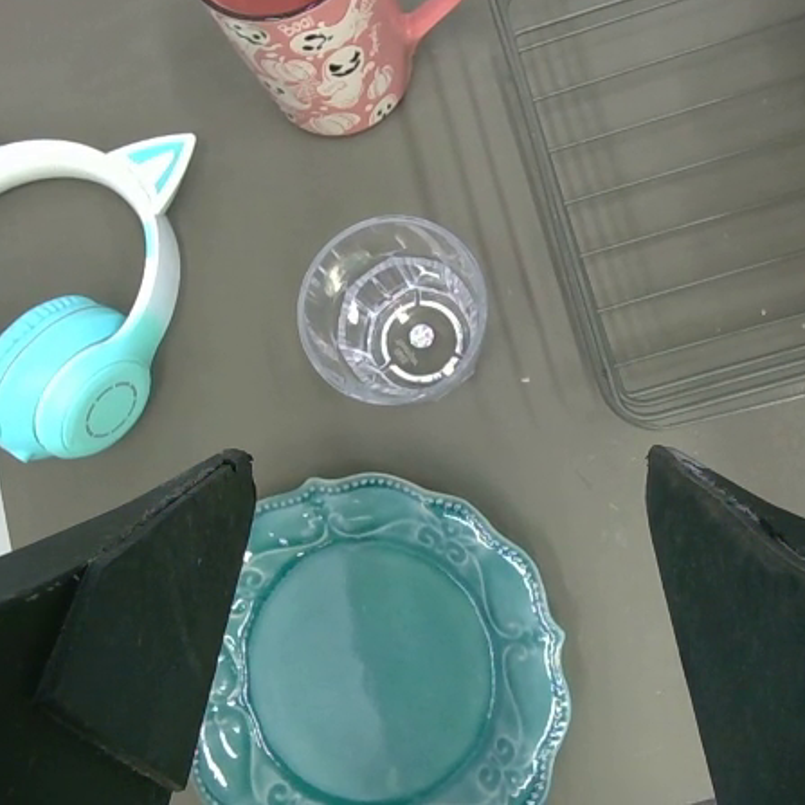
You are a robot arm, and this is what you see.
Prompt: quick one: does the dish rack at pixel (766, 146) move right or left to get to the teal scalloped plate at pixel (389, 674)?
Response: left

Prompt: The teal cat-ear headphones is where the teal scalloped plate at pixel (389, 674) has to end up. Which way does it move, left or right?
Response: left

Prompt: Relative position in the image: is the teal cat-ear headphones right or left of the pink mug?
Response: left

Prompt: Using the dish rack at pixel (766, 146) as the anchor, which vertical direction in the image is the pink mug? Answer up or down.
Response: up

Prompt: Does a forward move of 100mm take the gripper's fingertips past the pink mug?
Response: No.

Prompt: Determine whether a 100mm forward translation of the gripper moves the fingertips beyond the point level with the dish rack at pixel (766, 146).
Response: No.

